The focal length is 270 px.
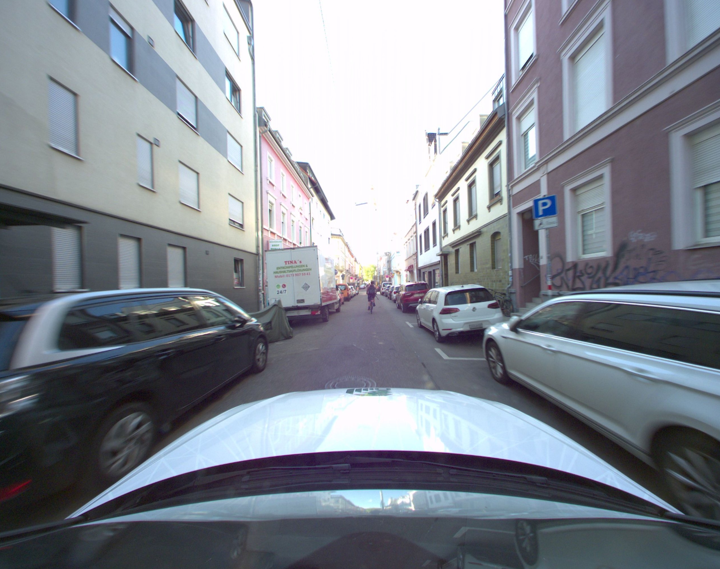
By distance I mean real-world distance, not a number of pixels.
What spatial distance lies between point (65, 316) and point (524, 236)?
473 inches

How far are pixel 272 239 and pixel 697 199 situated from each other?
56.3ft

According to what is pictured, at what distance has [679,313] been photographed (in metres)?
1.83

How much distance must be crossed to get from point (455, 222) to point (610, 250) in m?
12.2

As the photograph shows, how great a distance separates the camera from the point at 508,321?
144 inches

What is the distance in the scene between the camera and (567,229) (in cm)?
758

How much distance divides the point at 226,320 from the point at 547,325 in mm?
4484

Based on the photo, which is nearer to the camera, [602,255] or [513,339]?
[513,339]

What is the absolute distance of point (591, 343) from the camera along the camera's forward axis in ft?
7.90

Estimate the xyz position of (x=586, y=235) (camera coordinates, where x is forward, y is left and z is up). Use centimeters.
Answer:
(733, -615, 131)

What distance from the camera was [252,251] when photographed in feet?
48.8

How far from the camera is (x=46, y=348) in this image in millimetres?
2008

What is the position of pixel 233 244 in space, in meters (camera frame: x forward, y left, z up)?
(12.86, 5.86, 1.86)

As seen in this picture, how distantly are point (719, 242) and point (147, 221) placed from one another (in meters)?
12.4

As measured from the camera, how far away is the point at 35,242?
5219 mm

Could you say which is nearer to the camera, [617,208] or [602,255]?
[617,208]

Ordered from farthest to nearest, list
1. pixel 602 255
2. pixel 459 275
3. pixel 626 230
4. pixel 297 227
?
pixel 297 227 > pixel 459 275 > pixel 602 255 > pixel 626 230

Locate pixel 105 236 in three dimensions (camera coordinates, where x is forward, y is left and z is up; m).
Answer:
(6.60, 6.02, 1.11)

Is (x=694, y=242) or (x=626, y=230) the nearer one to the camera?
(x=694, y=242)

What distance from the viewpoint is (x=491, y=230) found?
12.4 meters

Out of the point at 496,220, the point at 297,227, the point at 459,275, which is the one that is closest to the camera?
the point at 496,220

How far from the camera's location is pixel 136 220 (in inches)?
296

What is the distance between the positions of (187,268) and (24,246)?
4.48 m
